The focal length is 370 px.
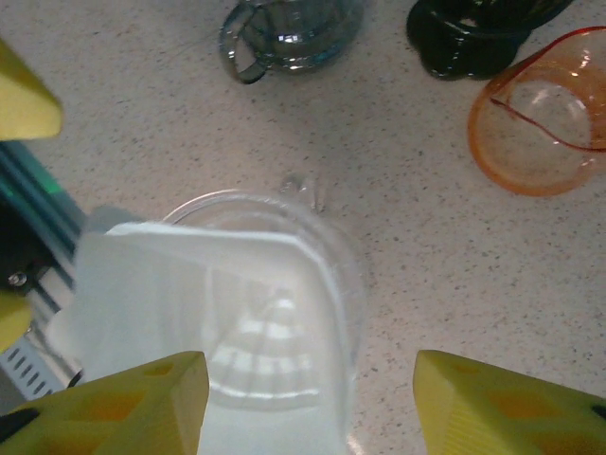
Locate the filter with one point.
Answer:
(207, 302)

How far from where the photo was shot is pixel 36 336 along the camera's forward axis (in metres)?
0.36

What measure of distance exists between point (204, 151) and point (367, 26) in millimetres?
183

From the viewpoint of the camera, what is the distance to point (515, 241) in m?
0.29

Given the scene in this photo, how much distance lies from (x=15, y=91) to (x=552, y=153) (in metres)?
0.34

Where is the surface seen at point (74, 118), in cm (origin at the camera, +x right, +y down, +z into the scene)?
(-23.1, -11.4, 36.9)

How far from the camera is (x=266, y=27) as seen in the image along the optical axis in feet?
0.90

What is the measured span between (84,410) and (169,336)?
98mm

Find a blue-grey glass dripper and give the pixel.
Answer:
(290, 34)

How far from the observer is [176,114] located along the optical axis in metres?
0.35

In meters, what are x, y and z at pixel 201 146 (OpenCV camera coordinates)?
(-0.096, -0.079, 0.344)

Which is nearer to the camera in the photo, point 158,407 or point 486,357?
point 158,407

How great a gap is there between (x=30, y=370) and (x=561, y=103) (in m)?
0.54

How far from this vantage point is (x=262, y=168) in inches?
13.12

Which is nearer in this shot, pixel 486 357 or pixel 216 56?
pixel 486 357

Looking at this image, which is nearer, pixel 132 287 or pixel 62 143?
pixel 132 287

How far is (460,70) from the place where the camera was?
297 millimetres

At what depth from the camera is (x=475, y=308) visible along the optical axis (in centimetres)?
29.8

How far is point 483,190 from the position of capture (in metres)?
0.30
